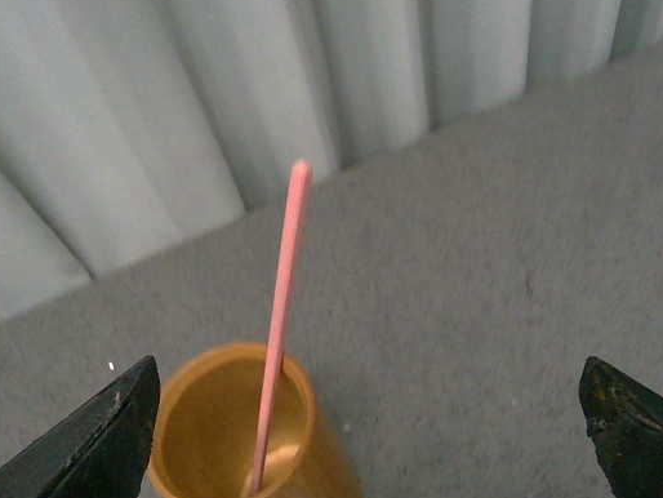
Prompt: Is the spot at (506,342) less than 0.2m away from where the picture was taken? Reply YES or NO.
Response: NO

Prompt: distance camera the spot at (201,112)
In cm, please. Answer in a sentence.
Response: The distance from the camera to the spot at (201,112) is 47.2cm.

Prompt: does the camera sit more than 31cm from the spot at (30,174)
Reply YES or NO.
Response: YES

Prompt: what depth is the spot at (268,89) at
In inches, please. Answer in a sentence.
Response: From the lens, the spot at (268,89) is about 19.1in away.

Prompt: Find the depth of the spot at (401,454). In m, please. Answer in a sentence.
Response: Seen from the camera, the spot at (401,454) lies at a depth of 0.330m.

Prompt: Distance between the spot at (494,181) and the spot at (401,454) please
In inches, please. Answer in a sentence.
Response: The segment joining the spot at (494,181) and the spot at (401,454) has a length of 10.8in.

